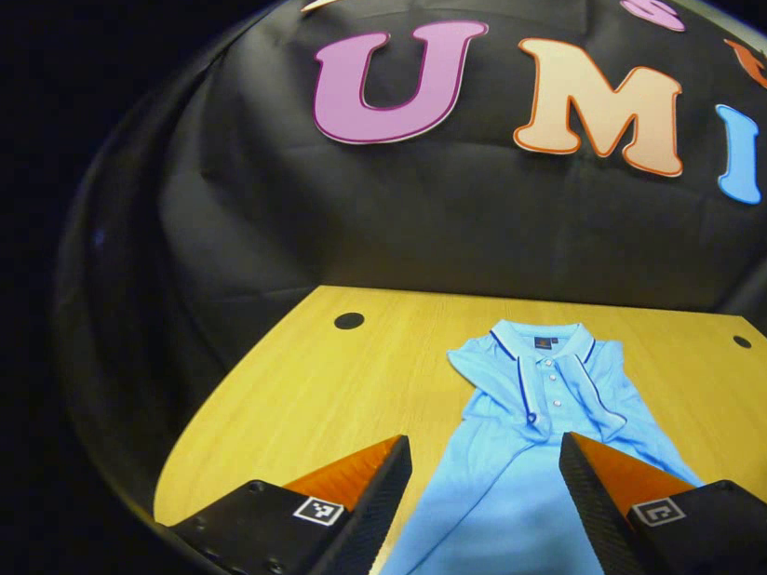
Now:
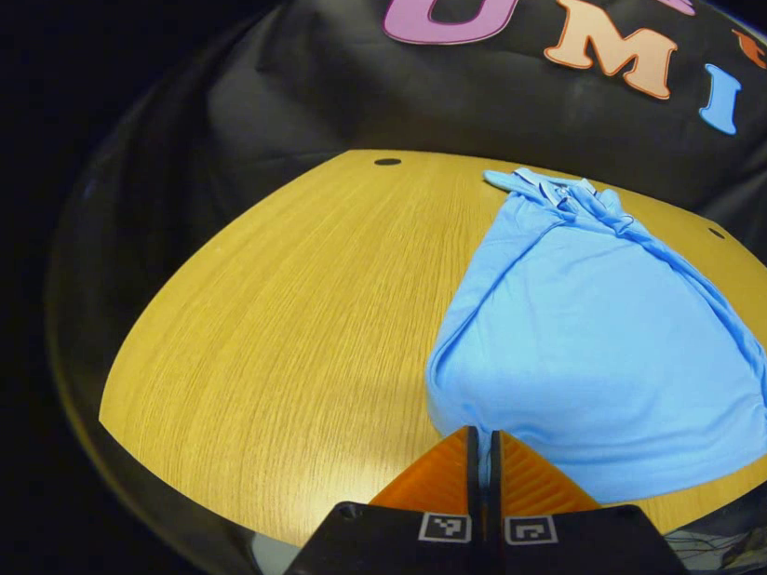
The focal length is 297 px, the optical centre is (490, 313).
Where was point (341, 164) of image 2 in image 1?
[308, 316]
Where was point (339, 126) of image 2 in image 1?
[301, 255]
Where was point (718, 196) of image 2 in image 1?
[743, 281]
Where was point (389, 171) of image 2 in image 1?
[351, 337]
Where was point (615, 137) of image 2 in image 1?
[621, 245]
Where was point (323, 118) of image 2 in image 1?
[282, 244]
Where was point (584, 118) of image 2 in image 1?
[579, 229]
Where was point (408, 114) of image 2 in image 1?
[367, 246]
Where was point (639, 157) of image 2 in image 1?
[651, 265]
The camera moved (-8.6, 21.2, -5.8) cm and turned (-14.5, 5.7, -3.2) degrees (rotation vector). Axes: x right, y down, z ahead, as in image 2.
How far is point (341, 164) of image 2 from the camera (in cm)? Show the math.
Same point in image 1: (308, 316)
Lens distortion: too large to triangulate
Depth ≈ 45.4 cm
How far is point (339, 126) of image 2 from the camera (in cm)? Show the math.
Same point in image 1: (301, 255)
Lens distortion: too large to triangulate
Depth ≈ 47.9 cm
